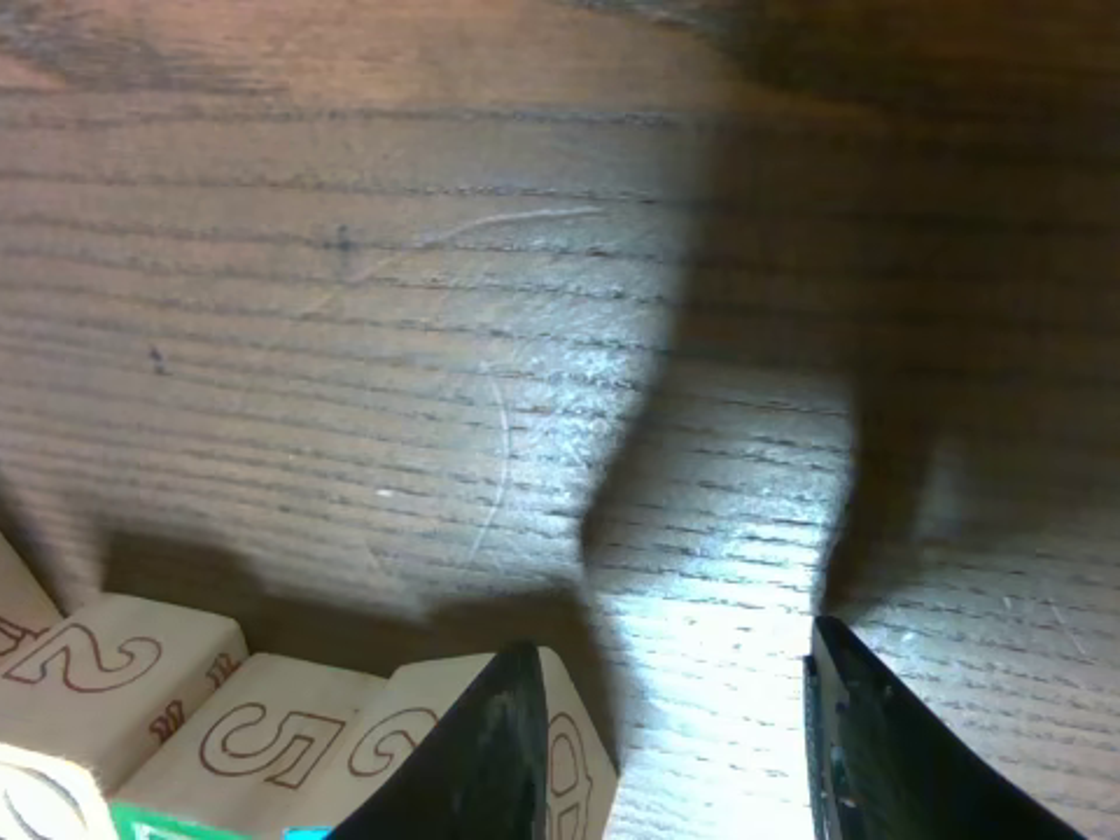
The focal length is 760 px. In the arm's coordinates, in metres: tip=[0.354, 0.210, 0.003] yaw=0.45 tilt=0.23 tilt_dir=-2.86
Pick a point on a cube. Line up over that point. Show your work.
Cube: at (52, 731)
Going straight down, the gripper lands at: (676, 628)
Gap right in the image ≈ -0.083 m
Gap up in the image ≈ -0.014 m
Image right, in the arm's axes = (cos(yaw), sin(yaw)) = (cos(0.45), sin(0.45)) = (0.900, 0.435)
Image up, in the arm's axes = (-sin(yaw), cos(yaw)) = (-0.435, 0.900)
Move = gap right × image right + gap up × image up = -0.083 × (0.900, 0.435) + (-0.014) × (-0.435, 0.900) = (-0.069, -0.049) m
Target = tip + move = (0.354, 0.210) + (-0.069, -0.049) = (0.285, 0.161) m
Distance to move = √((-0.069)² + (-0.049)²) = 0.085 m
Lined up before the move (within 0.02 m)? 0.085 ≥ 0.02, so no
